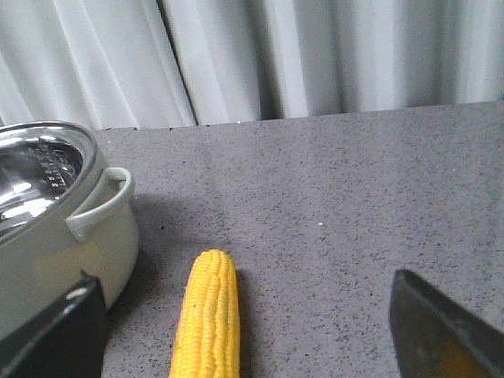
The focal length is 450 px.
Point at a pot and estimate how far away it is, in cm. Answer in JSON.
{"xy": [20, 228], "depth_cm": 32.2}
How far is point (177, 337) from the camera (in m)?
0.336
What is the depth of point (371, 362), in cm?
33.2
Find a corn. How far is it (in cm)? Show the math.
Pixel: (206, 334)
Edge pixels: (177, 330), (240, 330)
Span in pixels = 240 - 177 = 63 px
Real span ≈ 4.8 cm
Distance = focal length · real span / span in pixels = 450 · 4.8 / 63 = 34.3 cm
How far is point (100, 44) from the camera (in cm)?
68.1
